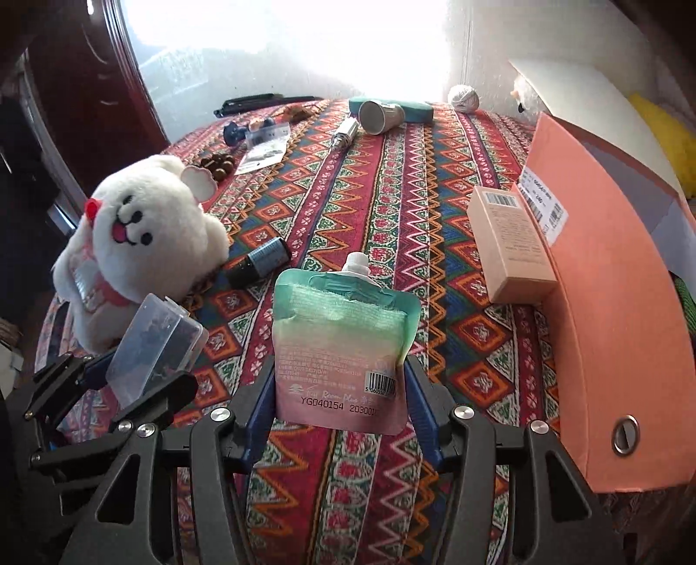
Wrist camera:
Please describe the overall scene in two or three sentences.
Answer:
A gripper is positioned around a green and pink pouch above a surface covered with a vividly patterned cloth. A white plush toy and a clear plastic container are on the left, while a small box and a large orange-pink container are on the right. Various smaller items are scattered toward the back, near a bright, pale background.
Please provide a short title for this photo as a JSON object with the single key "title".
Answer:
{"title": "Assorted Items on a Colorful Patterned Cloth"}
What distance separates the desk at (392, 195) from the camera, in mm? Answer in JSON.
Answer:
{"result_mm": 291}
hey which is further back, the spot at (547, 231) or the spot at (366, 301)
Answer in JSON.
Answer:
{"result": "spot at (547, 231)"}
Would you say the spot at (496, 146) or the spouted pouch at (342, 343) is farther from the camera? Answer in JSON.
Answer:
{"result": "spot at (496, 146)"}
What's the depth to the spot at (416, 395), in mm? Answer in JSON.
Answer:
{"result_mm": 92}
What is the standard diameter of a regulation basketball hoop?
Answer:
A regulation basketball hoop has an inside diameter of 18 inches, or about 46 centimeters.
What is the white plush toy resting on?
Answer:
A colorful patterned cloth
